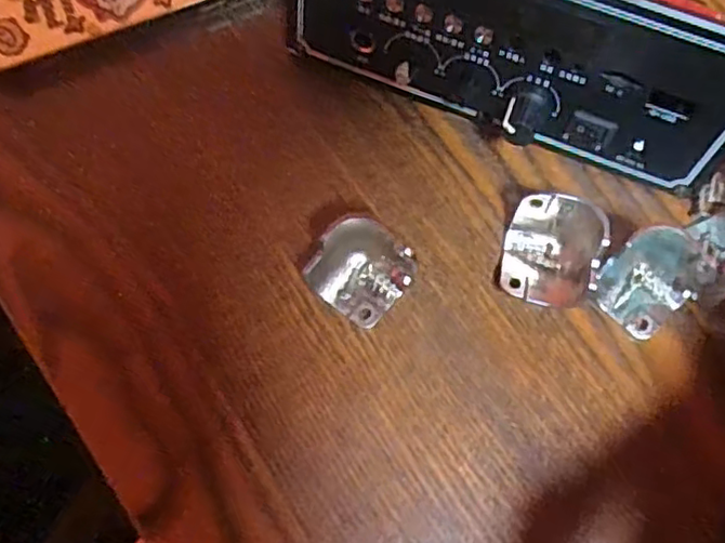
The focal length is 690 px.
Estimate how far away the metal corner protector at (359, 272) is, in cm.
22.1
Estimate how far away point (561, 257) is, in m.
0.226
